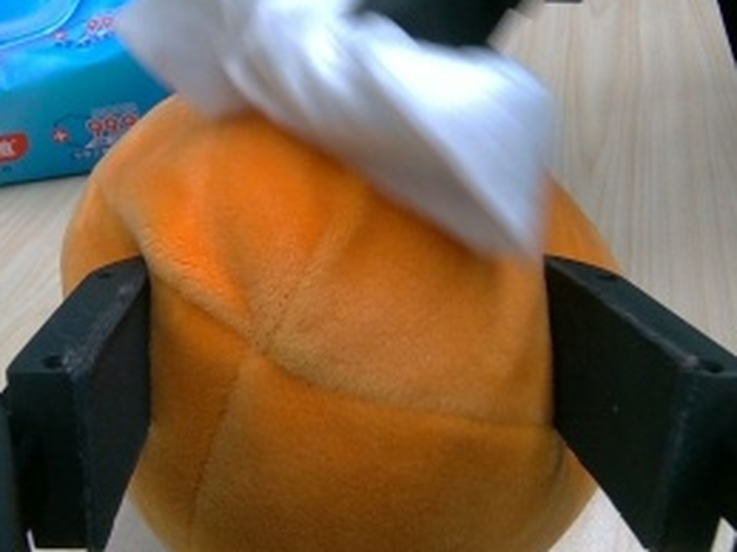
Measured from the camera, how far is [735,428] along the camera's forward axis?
7.3 cm

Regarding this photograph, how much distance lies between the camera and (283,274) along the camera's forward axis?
0.07m

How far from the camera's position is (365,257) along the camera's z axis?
0.08m

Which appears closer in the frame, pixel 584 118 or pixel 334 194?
pixel 334 194

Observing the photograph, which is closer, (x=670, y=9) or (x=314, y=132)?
(x=314, y=132)

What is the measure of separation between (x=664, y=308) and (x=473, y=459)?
0.03 metres

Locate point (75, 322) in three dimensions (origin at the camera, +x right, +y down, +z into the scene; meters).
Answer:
(-0.035, 0.006, 0.070)

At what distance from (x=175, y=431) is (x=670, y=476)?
6.0 cm

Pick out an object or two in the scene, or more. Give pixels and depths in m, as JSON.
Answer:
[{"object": "plush ball", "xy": [331, 385], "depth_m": 0.075}]

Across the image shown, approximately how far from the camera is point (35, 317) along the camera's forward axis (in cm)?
21.2

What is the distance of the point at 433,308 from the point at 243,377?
2.5cm

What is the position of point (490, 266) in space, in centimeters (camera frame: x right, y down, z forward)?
(1.5, -0.1, 8.2)

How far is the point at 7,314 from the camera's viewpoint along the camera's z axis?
0.21 m

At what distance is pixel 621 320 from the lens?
0.263ft

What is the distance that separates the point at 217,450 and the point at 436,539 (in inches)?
1.20

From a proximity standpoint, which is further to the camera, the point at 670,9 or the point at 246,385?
the point at 670,9

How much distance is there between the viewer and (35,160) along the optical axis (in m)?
0.25

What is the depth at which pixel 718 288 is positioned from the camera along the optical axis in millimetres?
226
